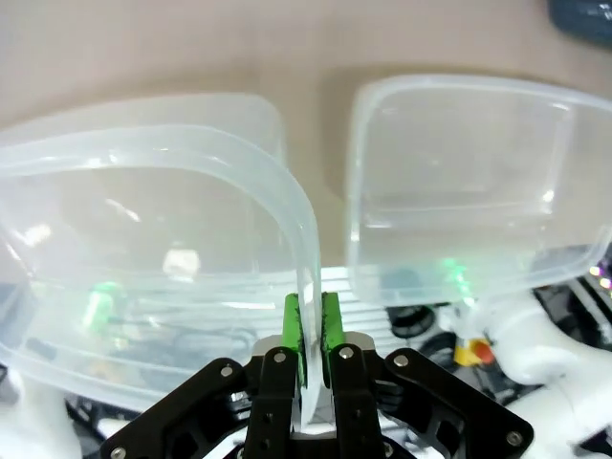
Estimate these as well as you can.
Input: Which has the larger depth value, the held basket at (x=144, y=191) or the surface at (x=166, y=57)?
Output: The held basket at (x=144, y=191).
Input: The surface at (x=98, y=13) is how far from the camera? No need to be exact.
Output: About 23 centimeters.
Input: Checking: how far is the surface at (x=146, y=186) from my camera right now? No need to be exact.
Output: About 33 centimeters.
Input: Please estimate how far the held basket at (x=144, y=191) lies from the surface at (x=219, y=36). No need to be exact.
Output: About 17 centimeters.
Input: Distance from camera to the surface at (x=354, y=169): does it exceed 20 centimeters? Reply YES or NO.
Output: YES.
